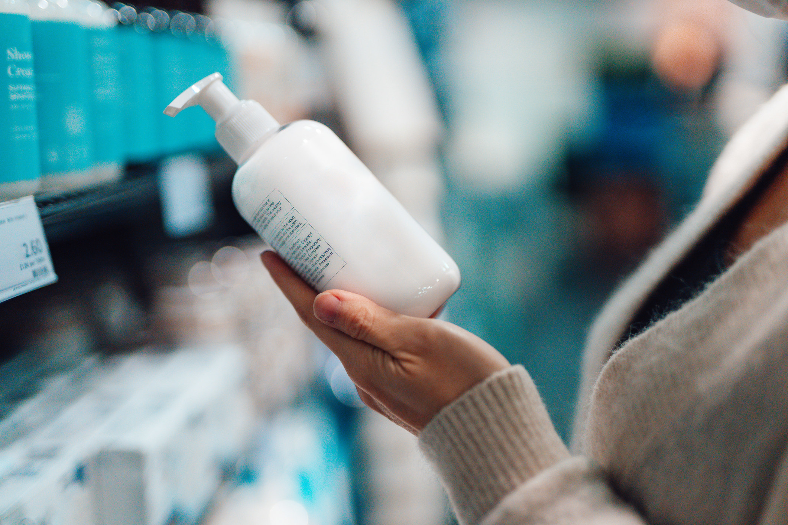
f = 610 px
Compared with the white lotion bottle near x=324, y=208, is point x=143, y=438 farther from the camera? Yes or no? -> Yes.
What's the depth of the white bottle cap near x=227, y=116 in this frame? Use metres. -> 0.340 metres.
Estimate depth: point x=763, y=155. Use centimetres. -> 31.4 centimetres.
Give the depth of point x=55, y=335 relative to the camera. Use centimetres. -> 45.5 centimetres.
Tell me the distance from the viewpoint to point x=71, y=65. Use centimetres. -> 33.5 centimetres.
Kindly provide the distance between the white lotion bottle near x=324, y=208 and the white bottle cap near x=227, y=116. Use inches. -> 3.3 inches.
